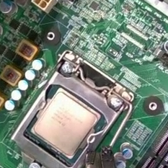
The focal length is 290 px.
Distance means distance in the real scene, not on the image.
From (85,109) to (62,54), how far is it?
3.6 centimetres

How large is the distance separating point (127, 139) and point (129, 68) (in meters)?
0.04

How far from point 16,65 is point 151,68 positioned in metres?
0.08

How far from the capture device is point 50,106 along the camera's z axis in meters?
0.17

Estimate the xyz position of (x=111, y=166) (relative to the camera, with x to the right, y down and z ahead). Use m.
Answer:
(0.012, 0.036, 0.131)

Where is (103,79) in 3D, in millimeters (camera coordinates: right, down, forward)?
(12, -3, 174)

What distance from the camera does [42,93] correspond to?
173 millimetres

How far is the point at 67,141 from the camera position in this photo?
176 mm

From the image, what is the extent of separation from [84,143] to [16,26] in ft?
0.27

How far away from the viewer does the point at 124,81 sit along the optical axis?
175 millimetres

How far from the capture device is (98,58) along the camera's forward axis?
0.17 metres

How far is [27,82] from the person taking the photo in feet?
0.57

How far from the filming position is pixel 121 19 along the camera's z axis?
0.17 metres

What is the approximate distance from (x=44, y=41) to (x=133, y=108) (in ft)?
0.22

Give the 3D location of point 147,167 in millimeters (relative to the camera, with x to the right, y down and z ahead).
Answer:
(37, 48, 174)

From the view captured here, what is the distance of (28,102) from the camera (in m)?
0.18

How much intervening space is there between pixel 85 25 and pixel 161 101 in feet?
0.21

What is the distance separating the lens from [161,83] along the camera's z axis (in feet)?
0.57
